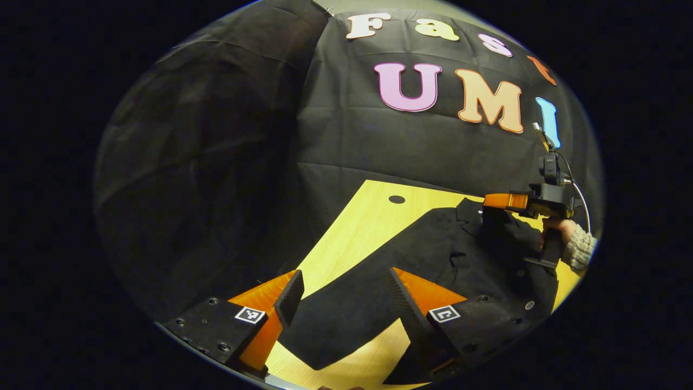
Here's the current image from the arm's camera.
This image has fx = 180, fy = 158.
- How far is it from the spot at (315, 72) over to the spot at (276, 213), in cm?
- 81.5 centimeters.
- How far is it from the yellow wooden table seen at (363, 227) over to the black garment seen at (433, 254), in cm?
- 16.4 centimeters.
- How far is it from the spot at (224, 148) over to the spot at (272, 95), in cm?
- 31.5 centimeters.
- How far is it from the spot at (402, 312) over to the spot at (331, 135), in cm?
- 81.0 centimeters.
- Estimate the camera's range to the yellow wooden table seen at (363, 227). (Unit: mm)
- 369 millimeters.
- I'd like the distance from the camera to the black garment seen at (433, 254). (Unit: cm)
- 27.4 centimeters.
